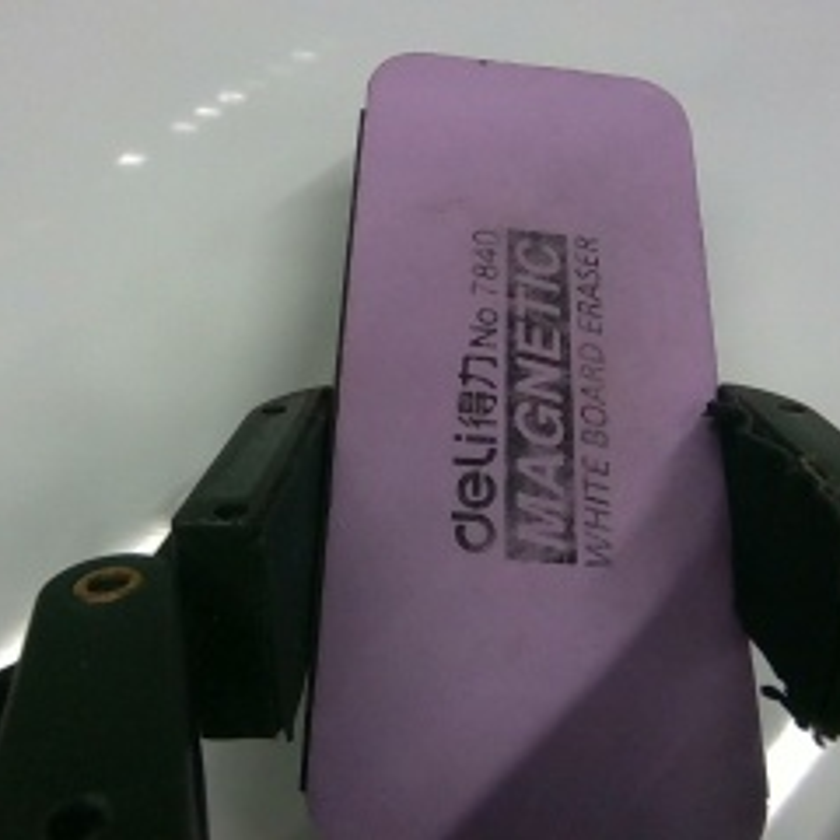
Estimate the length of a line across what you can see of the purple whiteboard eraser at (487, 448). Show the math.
Physical size ≈ 4.4 cm
Endpoints: (337, 448), (715, 448)
Size in pixels = 715 - 337 = 378 px
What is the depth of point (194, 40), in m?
0.158
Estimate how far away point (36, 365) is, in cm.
12.9
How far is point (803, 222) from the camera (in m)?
0.149
